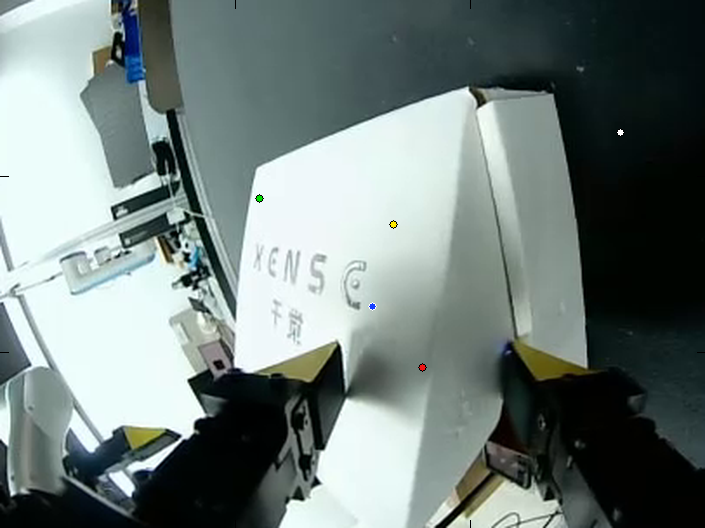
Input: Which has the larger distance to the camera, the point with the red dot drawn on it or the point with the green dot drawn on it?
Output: the point with the green dot drawn on it
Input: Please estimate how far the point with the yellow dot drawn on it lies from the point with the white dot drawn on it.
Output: 7.8 centimetres
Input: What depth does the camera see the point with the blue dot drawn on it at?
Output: 11.8 centimetres
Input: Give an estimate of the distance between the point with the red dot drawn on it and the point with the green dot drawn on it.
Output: 15.0 centimetres
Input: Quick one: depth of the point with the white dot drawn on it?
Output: 8.4 centimetres
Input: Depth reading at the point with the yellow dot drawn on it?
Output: 11.1 centimetres
